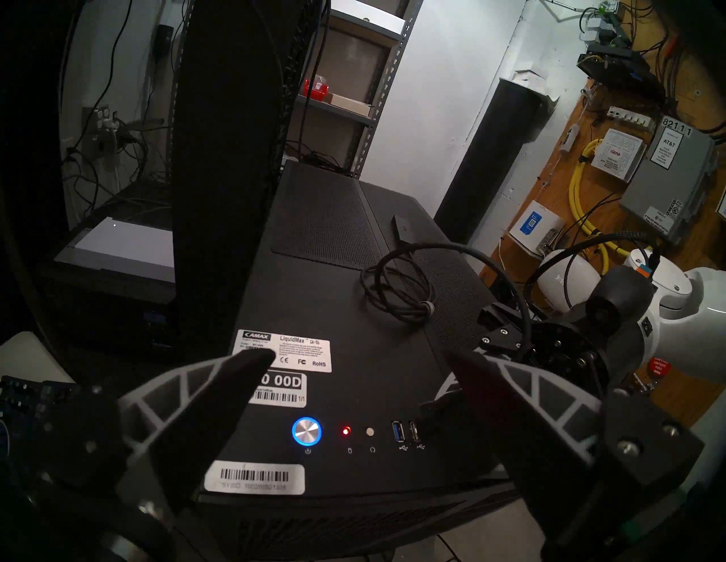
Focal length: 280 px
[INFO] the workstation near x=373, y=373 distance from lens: 21 cm.
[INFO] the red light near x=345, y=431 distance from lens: 17 cm.
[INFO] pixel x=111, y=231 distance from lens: 67 cm.
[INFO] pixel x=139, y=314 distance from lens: 62 cm.
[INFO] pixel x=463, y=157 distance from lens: 162 cm.
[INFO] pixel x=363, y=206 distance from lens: 52 cm.
